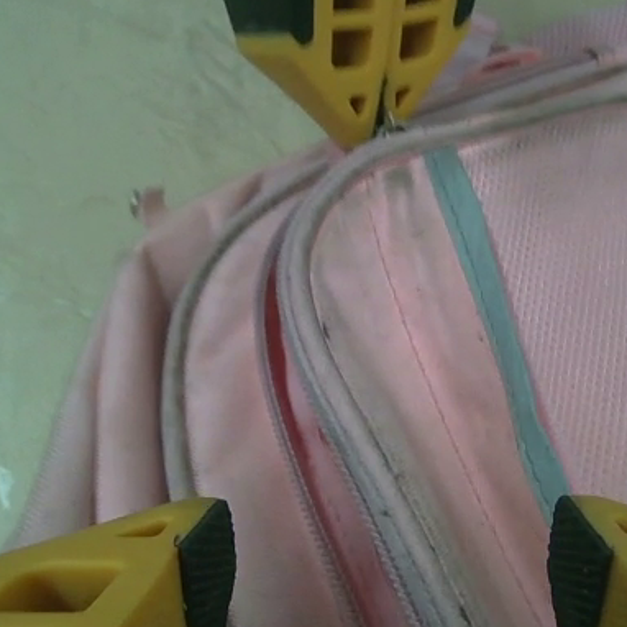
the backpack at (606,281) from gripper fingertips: 104 millimeters
